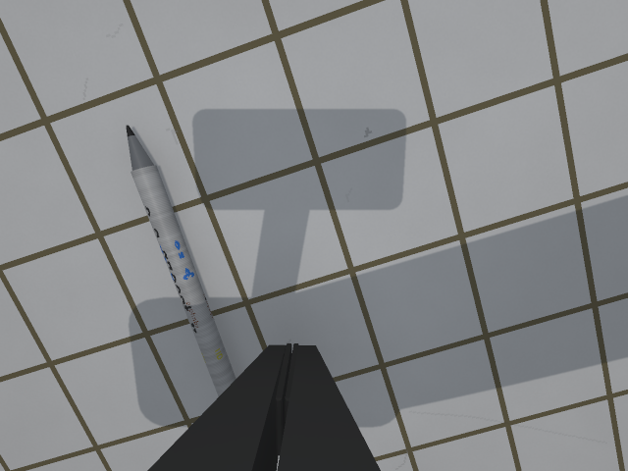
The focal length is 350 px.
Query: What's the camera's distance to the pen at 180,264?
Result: 121 mm
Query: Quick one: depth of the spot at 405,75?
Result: 115 mm
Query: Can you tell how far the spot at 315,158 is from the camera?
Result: 120 mm
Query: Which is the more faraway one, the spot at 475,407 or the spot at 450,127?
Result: the spot at 475,407
